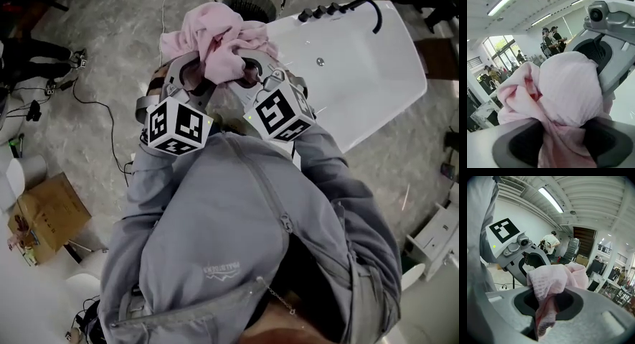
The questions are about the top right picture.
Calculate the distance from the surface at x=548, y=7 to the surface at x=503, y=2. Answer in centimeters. 287.9 cm
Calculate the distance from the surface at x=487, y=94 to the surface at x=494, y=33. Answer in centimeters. 259.4 cm
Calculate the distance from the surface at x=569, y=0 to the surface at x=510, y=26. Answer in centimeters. 316.5 cm
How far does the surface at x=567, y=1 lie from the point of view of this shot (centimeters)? 306.5 cm
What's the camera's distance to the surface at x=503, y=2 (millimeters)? 1384 mm
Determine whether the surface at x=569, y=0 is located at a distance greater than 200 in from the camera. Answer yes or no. No
